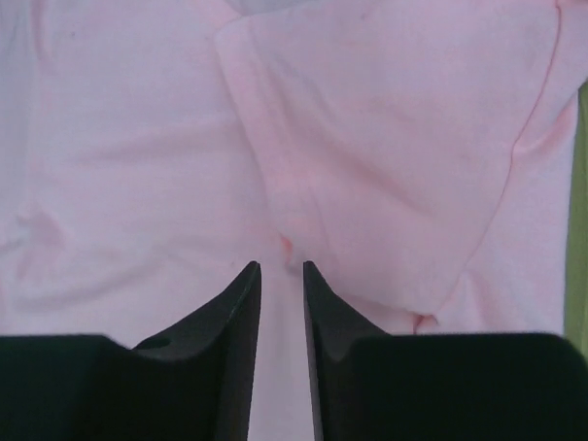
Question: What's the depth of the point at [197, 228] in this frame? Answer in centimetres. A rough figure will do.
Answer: 23

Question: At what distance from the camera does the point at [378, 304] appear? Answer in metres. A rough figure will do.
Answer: 0.21

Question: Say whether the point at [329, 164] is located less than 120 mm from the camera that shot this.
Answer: No

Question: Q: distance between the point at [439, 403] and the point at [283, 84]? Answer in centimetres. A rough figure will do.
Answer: 21

